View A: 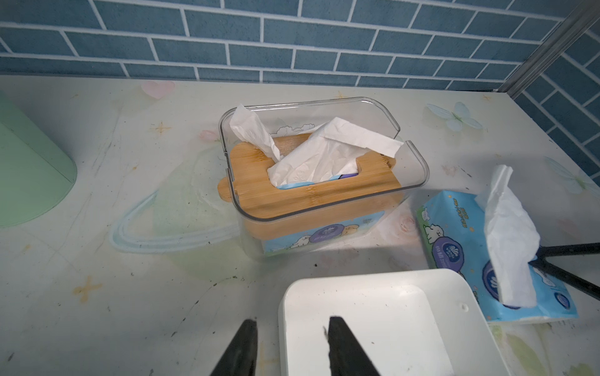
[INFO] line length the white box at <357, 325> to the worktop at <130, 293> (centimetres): 23.7
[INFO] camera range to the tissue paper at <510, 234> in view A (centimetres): 20.5
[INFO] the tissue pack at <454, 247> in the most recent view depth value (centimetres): 24.4
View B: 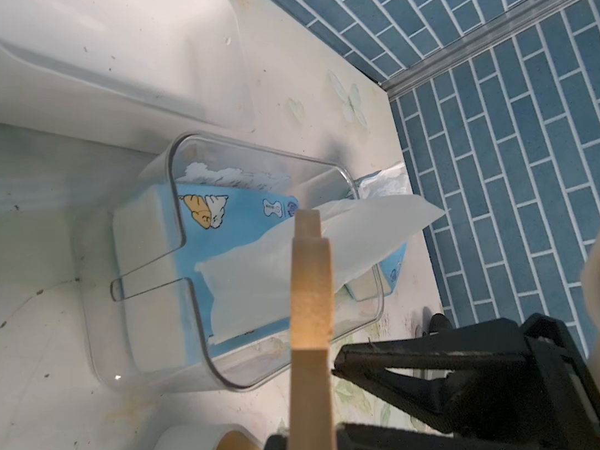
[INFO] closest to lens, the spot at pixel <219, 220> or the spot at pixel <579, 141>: spot at pixel <219, 220>
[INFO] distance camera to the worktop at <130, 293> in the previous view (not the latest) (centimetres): 21.4
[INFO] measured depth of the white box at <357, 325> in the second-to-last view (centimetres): 22.4
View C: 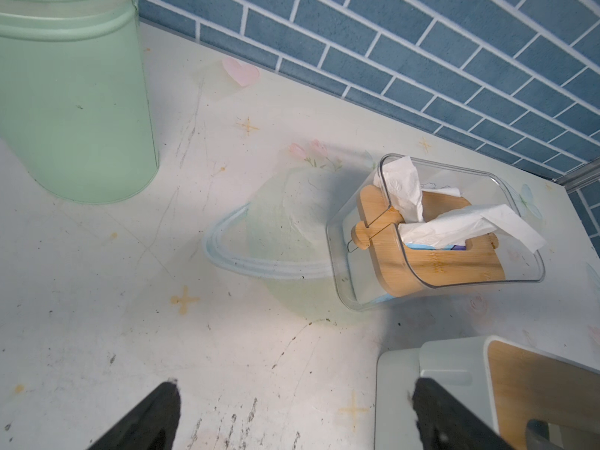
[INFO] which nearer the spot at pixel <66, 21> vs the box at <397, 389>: spot at pixel <66, 21>
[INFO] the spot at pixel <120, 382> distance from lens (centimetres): 18.4
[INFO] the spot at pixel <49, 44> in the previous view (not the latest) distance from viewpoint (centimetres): 25.1
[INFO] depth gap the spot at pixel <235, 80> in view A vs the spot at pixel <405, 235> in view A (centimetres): 15.1
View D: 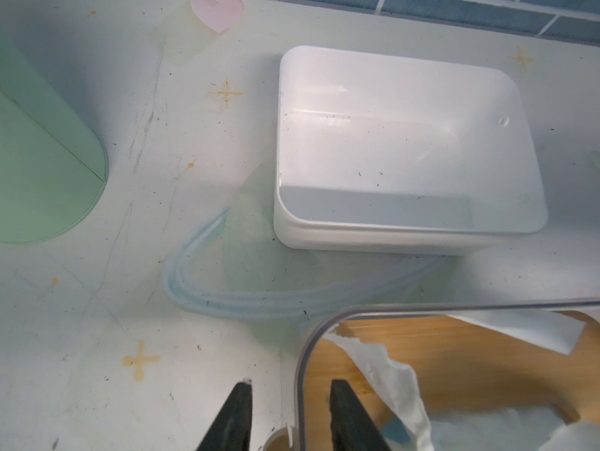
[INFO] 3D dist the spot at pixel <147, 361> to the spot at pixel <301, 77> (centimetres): 24.4
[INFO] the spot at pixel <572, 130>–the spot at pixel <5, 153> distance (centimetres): 47.8
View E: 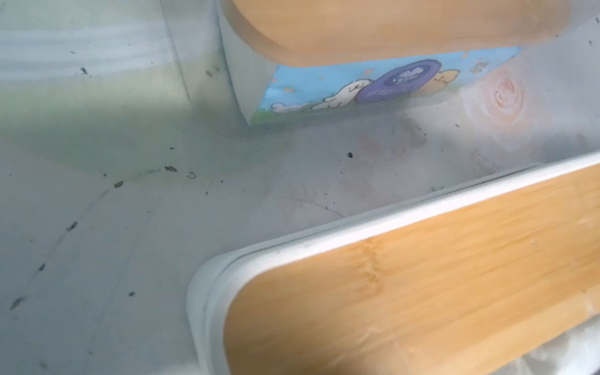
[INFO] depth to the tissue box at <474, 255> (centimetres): 10.1
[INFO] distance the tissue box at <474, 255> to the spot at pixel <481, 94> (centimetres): 18.2
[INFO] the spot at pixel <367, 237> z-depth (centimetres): 9.0
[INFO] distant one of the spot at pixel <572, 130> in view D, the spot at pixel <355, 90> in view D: spot at pixel <572, 130> in view D
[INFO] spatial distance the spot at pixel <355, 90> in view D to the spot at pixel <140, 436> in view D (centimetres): 29.8
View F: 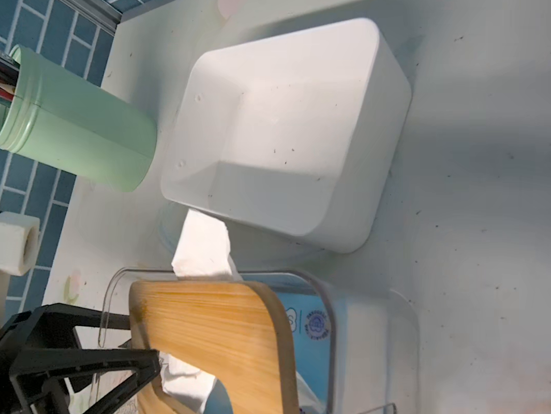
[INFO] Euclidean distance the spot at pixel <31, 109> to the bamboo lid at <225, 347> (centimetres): 33.5
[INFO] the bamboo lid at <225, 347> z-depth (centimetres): 14.6
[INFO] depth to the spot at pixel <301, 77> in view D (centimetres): 23.0
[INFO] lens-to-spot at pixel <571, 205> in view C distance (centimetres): 63.0
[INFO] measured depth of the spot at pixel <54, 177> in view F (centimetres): 63.2
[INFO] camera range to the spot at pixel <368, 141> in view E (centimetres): 19.9
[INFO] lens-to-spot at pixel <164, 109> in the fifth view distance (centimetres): 16.0
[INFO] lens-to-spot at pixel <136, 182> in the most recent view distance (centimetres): 46.7
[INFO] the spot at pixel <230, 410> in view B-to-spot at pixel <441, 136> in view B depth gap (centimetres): 53.7
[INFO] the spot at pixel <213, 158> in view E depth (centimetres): 16.4
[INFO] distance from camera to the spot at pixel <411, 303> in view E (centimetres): 9.1
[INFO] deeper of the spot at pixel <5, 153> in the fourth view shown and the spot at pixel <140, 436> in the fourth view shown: spot at pixel <140, 436> in the fourth view shown
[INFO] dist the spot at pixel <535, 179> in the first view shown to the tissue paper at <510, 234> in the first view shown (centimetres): 30.8
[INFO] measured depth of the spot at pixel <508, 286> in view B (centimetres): 73.6
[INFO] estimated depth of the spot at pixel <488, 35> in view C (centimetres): 40.3
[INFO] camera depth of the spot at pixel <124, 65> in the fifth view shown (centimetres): 15.7
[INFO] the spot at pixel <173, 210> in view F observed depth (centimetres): 40.8
